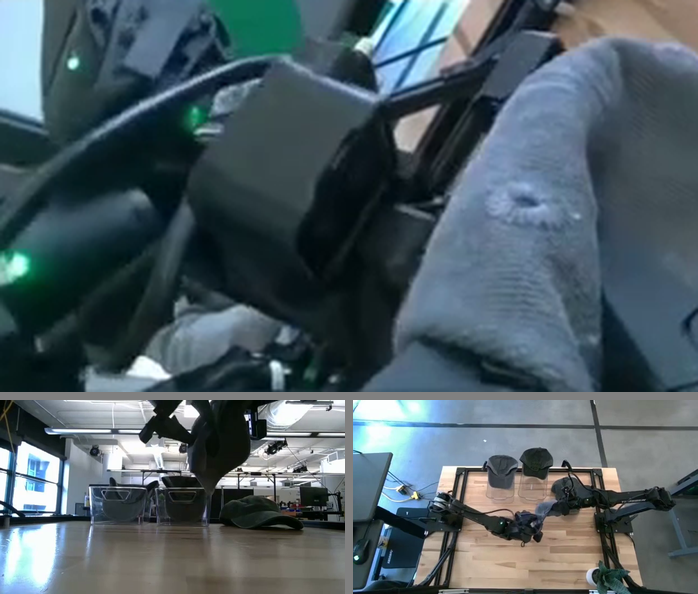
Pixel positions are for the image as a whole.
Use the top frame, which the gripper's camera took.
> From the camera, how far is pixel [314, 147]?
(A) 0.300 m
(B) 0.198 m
B
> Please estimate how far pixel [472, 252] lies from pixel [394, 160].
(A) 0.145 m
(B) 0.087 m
A
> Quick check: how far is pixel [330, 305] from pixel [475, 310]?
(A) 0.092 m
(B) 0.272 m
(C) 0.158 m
C
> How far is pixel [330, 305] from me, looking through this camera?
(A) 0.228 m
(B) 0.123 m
A
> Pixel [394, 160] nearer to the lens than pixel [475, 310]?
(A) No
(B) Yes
A
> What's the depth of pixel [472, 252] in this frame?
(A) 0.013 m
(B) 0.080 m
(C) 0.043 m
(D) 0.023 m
B
